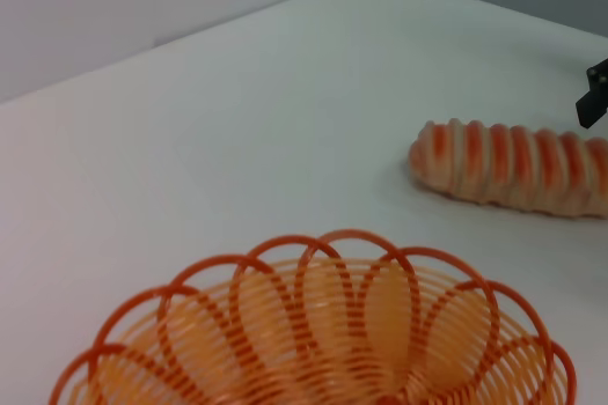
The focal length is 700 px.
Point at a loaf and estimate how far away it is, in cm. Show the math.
Position in the image: (528, 168)
Edge pixels: (519, 210), (530, 131)
Apparent size = sqrt((530 - 519)^2 + (210 - 131)^2) = 80 px
Real size: about 5.1 cm
Distance from the camera = focal length * real size / apparent size = 700 * 5.1 / 80 = 44.6 cm
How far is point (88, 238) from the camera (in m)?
0.36
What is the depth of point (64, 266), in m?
0.34
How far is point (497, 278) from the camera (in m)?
0.38
